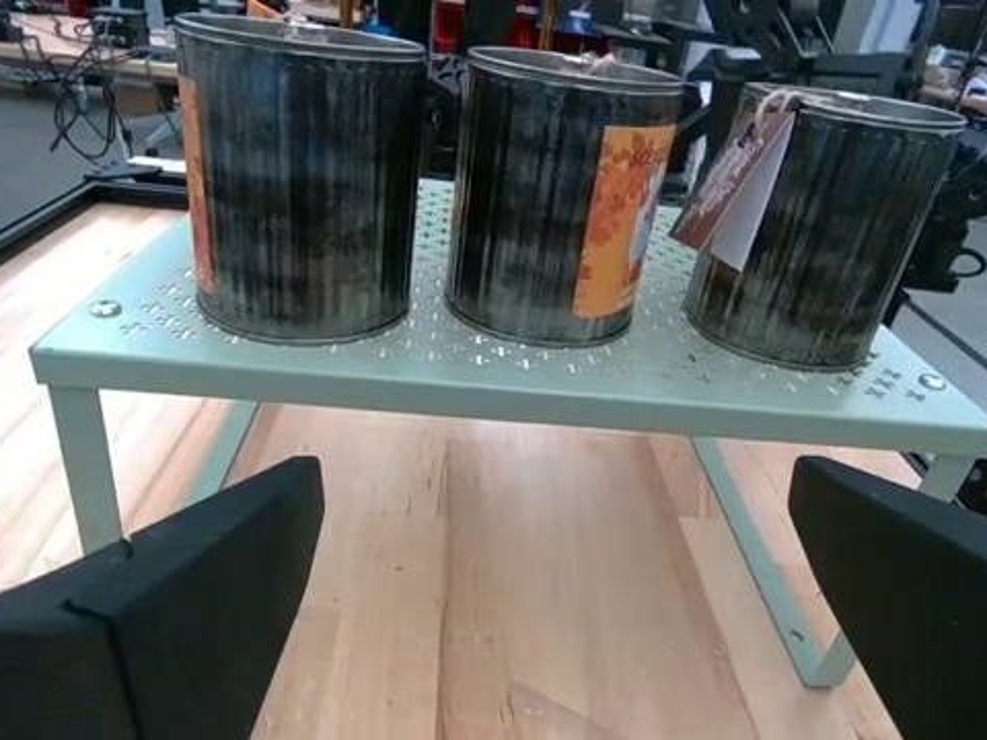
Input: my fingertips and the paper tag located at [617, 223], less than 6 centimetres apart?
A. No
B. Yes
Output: A. No
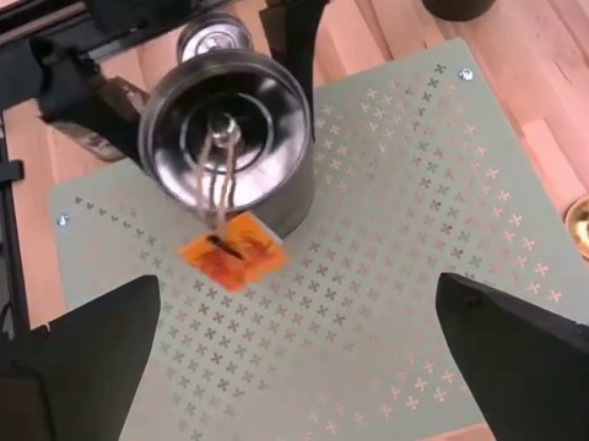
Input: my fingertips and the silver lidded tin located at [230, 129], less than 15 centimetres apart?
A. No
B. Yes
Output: B. Yes
